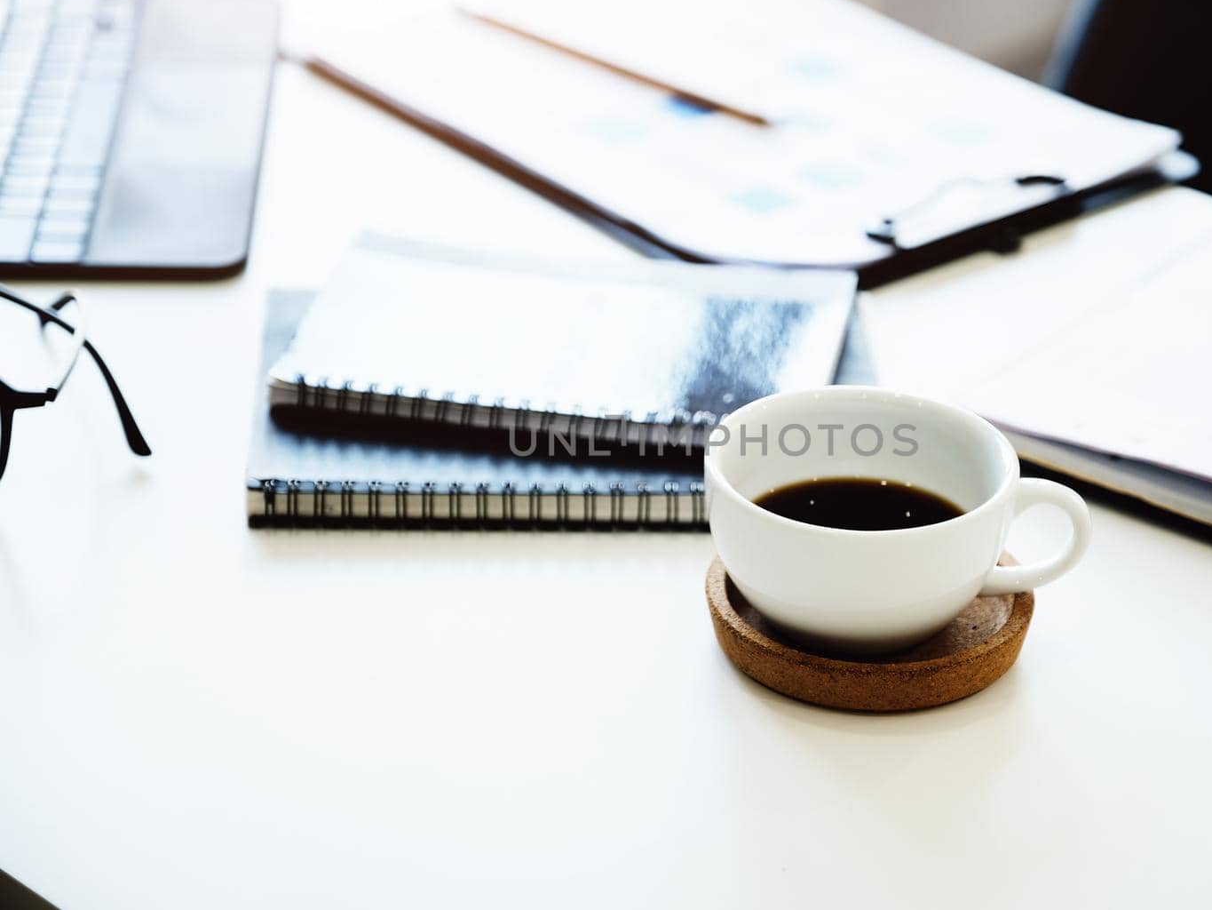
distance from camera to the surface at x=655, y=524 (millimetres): 685
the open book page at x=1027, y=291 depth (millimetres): 821
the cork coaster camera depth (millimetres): 605
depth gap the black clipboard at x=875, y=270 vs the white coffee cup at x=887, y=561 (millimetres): 229
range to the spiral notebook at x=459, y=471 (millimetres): 685
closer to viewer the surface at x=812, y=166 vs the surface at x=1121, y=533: surface at x=1121, y=533
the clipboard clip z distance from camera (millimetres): 857
